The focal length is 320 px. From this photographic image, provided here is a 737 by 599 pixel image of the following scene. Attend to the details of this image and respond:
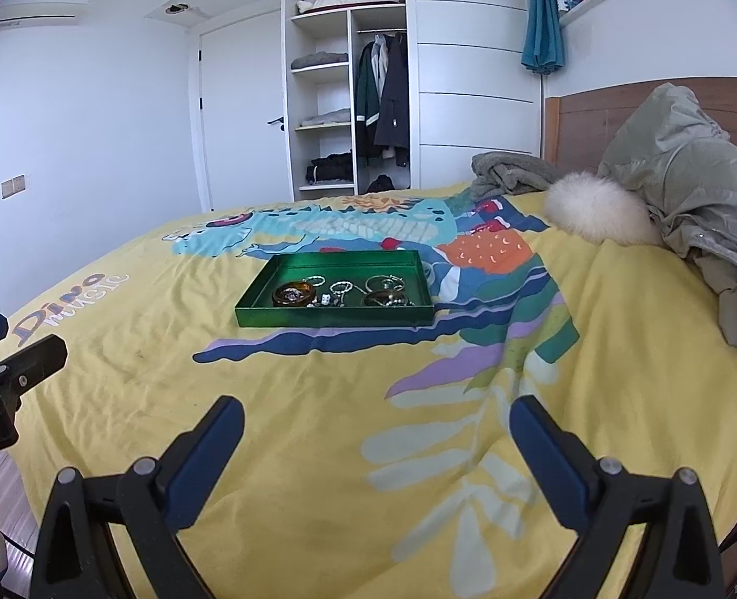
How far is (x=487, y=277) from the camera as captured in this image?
0.53 m

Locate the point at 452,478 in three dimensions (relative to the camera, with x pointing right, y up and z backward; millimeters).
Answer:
(70, -152, -239)

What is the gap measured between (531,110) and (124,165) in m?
2.60

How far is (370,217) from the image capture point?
3.246 ft

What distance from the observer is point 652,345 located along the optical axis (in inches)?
8.46

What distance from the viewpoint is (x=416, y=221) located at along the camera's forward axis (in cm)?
91.1

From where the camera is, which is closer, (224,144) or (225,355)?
(225,355)

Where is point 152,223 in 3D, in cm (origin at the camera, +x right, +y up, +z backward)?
(-165.0, 57.5, -201.2)

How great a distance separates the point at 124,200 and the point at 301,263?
6.460 feet

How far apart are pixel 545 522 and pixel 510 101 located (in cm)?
184.0

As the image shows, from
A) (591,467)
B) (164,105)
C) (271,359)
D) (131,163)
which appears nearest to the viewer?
(591,467)

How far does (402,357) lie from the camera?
1.332 feet

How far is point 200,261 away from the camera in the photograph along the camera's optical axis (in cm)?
73.9

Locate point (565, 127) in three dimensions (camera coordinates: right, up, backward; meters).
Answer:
(0.849, 0.755, -1.065)

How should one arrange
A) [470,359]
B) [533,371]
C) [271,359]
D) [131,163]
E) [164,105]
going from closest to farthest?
[533,371], [470,359], [271,359], [131,163], [164,105]

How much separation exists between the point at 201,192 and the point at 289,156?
131.1 cm

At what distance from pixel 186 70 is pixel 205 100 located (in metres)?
0.40

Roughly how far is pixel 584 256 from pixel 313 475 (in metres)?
0.46

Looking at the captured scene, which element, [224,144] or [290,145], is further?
[224,144]

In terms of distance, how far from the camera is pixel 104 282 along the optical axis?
68.7cm

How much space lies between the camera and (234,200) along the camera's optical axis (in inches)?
98.86

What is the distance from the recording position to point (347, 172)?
185.8cm

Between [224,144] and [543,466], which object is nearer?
[543,466]
